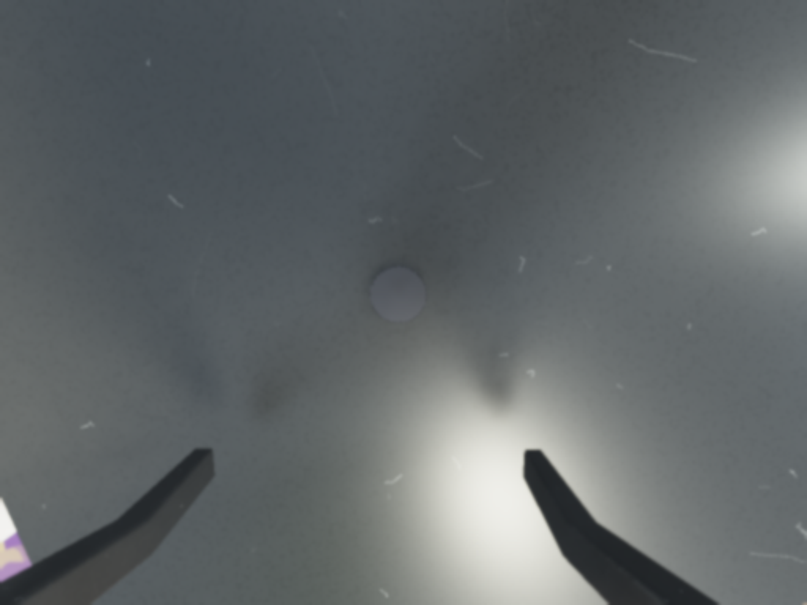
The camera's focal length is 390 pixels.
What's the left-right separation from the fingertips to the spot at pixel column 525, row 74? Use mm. 48mm right
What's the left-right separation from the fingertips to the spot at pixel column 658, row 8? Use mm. 87mm right
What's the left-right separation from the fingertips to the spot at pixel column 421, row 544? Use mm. 17mm right
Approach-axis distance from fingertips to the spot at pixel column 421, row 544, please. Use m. ~0.02m
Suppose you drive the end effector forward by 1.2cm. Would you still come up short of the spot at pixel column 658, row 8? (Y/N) Y
